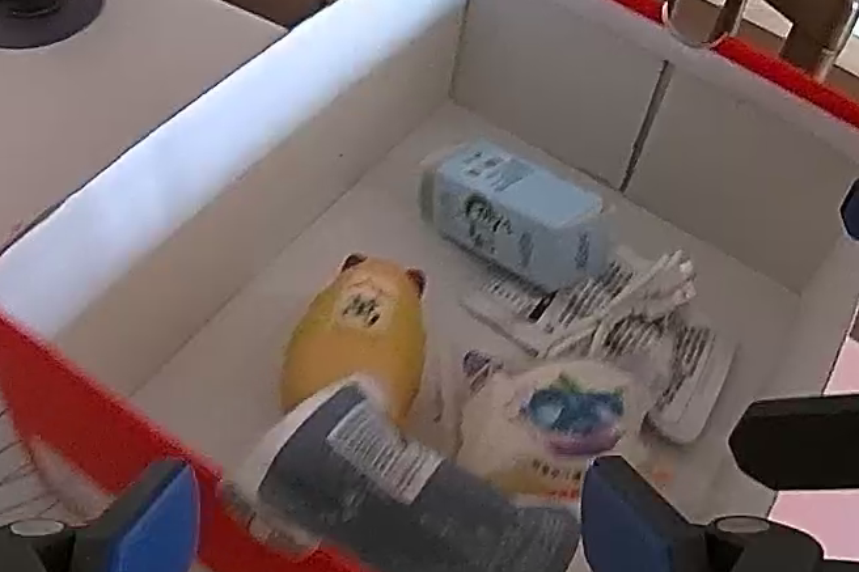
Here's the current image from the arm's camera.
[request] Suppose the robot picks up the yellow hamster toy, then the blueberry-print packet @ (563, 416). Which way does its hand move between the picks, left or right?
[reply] right
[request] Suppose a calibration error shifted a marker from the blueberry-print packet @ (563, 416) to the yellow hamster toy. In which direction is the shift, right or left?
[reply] left
